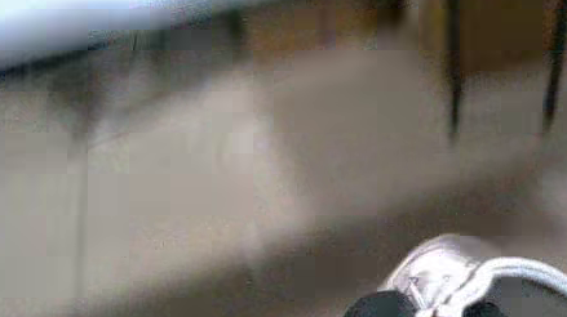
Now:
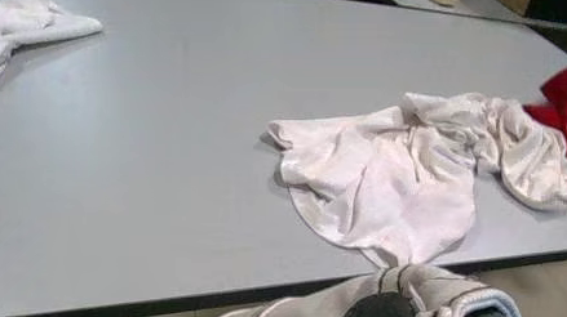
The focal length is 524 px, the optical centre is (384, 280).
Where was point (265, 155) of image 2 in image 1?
out of view
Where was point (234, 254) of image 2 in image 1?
out of view
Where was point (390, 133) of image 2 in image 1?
out of view
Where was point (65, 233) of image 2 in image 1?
out of view
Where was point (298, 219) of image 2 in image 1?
out of view
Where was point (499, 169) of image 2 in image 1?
out of view
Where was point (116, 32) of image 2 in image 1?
out of view
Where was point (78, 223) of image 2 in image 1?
out of view
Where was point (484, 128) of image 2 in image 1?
out of view
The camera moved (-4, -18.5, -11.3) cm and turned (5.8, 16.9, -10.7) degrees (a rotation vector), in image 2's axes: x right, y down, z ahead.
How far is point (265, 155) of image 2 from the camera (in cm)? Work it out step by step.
Match in image 1: out of view, so can't triangulate
Depth by eye ≈ 51.9 cm
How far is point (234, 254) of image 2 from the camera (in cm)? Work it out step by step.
Match in image 1: out of view, so can't triangulate
Depth by eye ≈ 41.4 cm
